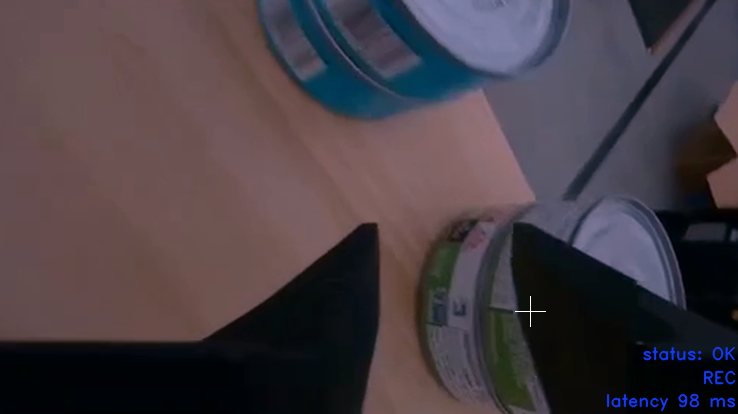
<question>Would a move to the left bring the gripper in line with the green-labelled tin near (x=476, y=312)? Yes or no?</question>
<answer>no</answer>
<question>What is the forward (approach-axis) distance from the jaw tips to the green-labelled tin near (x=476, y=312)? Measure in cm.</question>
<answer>3.5</answer>
